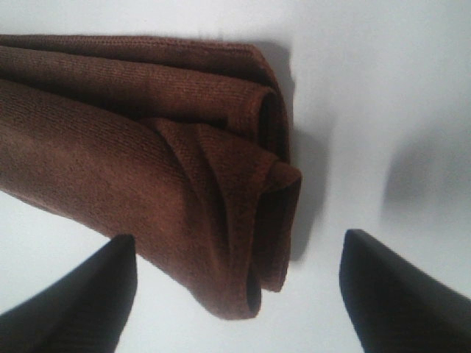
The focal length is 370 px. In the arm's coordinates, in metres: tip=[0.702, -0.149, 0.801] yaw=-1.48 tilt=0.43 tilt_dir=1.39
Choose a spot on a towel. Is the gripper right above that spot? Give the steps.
Towel: pixel (151, 139)
Where the gripper would land: (245, 248)
Offset right in the image ≈ -0.041 m
Offset up in the image ≈ 0.034 m
Image right, in the arm's axes = (cos(yaw), sin(yaw)) = (cos(-1.48), sin(-1.48)) = (0.091, -0.996)
Image up, in the arm's axes = (-sin(yaw), cos(yaw)) = (0.996, 0.091)
Move = offset right × image right + offset up × image up = -0.041 × (0.091, -0.996) + 0.034 × (0.996, 0.091) = (0.030, 0.044) m
Goal = tip + move = (0.702, -0.149) + (0.030, 0.044) = (0.732, -0.105) m
Length of the move = √(0.030² + 0.044²) = 0.053 m
Lined up (within 0.02 m)? 0.053 ≥ 0.02, so no
